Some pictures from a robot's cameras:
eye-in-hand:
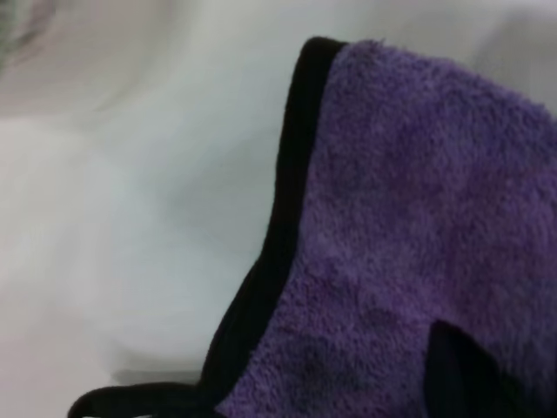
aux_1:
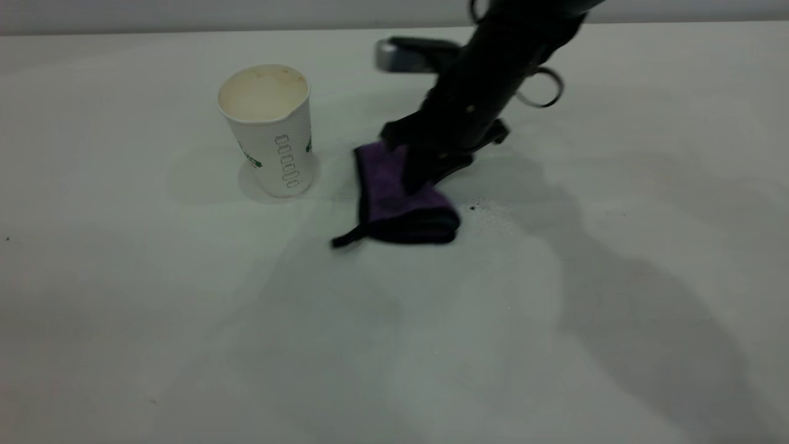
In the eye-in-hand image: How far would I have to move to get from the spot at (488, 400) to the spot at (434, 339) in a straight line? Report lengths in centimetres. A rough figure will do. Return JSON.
{"result_cm": 3}
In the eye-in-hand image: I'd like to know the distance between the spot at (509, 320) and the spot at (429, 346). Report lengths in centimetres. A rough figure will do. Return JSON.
{"result_cm": 2}
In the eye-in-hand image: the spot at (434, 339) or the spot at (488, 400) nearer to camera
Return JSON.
{"result": "spot at (488, 400)"}
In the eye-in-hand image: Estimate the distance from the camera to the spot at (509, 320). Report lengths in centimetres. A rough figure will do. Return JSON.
{"result_cm": 12}
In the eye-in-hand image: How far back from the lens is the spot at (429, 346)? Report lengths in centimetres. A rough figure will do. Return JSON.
{"result_cm": 12}
